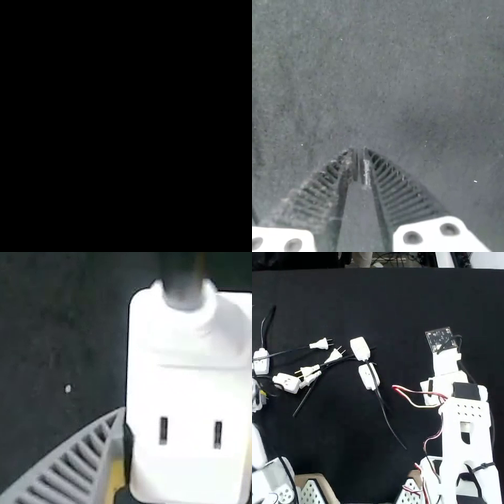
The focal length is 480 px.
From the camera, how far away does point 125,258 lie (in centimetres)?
13.4

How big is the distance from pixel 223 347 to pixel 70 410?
0.059m

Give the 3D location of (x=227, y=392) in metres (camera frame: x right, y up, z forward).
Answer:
(0.024, -0.003, 0.111)

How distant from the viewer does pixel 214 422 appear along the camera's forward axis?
0.371ft

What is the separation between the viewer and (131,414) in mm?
117

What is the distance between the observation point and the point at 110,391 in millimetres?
145

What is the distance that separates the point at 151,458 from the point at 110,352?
0.122 ft

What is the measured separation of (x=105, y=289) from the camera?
0.137 metres

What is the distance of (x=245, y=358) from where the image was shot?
107mm

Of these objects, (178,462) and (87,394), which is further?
(87,394)

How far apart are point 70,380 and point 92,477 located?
49mm

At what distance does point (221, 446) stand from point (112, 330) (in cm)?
4.7

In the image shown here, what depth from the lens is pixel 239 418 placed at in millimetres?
112

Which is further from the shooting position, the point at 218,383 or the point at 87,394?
the point at 87,394

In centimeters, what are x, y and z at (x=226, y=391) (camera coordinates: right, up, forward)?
(2.3, -0.3, 11.1)

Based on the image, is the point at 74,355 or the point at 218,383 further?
the point at 74,355

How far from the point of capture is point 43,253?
13.8 centimetres

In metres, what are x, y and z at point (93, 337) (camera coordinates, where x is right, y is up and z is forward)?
(-0.009, 0.012, 0.141)

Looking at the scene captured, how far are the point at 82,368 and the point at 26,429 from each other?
27 mm

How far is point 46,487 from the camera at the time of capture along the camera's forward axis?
99mm
